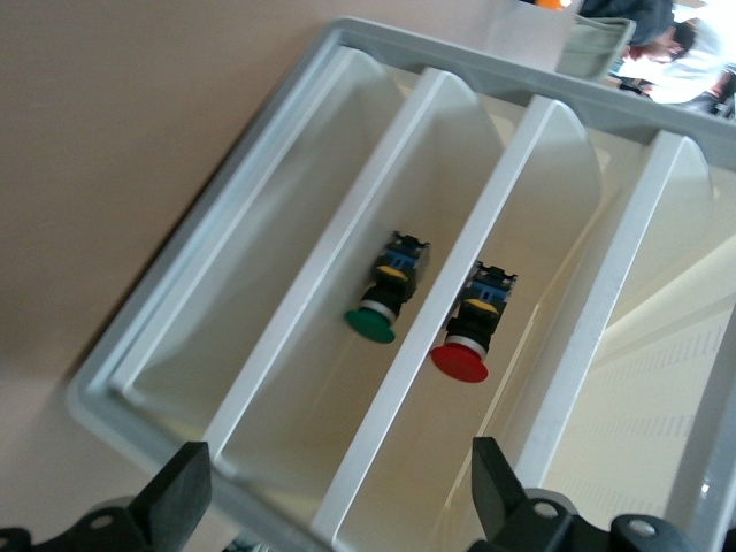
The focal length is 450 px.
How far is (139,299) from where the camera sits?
246mm

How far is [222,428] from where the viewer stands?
0.212m

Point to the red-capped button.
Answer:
(465,340)

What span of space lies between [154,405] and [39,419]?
0.190 feet

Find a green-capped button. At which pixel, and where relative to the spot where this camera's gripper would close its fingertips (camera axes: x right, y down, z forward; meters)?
(380, 305), offset (0.016, -0.045, 0.156)

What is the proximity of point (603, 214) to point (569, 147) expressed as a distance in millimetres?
51

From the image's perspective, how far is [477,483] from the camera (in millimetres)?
141

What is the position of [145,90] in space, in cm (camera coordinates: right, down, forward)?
(-10.4, -8.8, 20.3)

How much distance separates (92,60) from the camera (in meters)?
0.178

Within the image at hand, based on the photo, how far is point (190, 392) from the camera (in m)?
0.268

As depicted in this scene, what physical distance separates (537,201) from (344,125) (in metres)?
0.145

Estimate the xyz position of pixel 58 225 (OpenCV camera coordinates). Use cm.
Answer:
(-13.9, -2.4, 19.6)

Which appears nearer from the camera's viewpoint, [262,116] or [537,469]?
[537,469]

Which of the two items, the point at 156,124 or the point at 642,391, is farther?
the point at 642,391

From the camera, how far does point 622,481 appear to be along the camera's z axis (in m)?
0.259

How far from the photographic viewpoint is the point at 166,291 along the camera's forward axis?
24.8 cm

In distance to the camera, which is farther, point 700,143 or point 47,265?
point 700,143

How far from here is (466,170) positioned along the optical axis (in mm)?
323

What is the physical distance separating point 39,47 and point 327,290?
0.157 m
